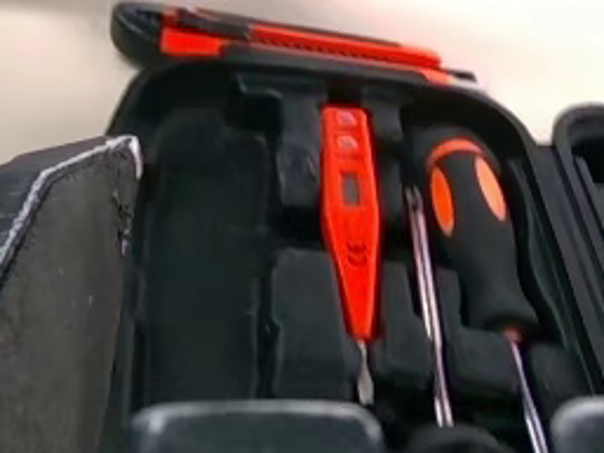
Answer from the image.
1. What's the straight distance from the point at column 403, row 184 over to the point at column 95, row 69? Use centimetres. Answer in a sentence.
The 3D distance between the point at column 403, row 184 and the point at column 95, row 69 comes to 13.0cm.
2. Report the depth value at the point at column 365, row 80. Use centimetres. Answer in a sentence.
From the viewpoint of this photo, the point at column 365, row 80 is 33.5cm away.
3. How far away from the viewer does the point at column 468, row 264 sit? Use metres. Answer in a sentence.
Seen from the camera, the point at column 468, row 264 lies at a depth of 0.277m.
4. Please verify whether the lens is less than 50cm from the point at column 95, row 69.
yes
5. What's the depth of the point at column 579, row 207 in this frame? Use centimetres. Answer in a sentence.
The camera is separated from the point at column 579, row 207 by 29.6cm.
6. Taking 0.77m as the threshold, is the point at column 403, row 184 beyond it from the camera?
no
